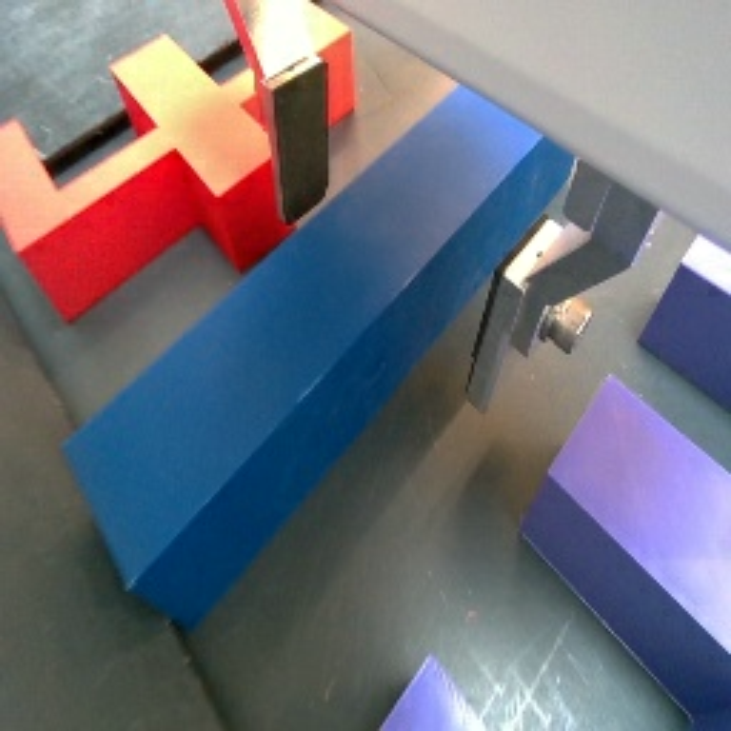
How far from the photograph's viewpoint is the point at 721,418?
14.5 centimetres

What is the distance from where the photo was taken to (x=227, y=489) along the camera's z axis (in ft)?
0.352

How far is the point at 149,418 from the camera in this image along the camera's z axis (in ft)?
0.374

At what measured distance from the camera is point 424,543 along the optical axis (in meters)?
0.133

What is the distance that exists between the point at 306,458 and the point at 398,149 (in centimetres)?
8.6

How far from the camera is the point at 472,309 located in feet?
0.557

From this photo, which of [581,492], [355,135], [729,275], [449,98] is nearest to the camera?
[581,492]

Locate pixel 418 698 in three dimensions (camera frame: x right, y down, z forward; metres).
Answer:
(0.012, 0.049, 0.089)

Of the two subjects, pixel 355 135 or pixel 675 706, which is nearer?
pixel 675 706

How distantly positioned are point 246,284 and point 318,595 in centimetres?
7.1

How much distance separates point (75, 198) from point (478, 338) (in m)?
0.152

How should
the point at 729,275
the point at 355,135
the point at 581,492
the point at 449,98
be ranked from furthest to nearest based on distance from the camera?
the point at 355,135, the point at 449,98, the point at 729,275, the point at 581,492

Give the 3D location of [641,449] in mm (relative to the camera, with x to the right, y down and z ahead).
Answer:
(70, 15, 109)

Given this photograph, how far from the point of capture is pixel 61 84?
0.217m

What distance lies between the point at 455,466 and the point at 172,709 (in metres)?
0.092

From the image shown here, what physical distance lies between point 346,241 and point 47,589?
104 millimetres

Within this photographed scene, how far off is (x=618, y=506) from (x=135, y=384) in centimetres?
12.3

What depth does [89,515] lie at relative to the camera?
128 mm

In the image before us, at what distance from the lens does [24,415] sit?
0.140 m

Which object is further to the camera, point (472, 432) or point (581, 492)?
point (472, 432)

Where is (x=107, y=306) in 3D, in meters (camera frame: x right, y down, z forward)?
(-0.103, -0.019, 0.182)

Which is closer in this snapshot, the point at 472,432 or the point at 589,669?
the point at 589,669

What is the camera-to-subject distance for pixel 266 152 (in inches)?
6.72
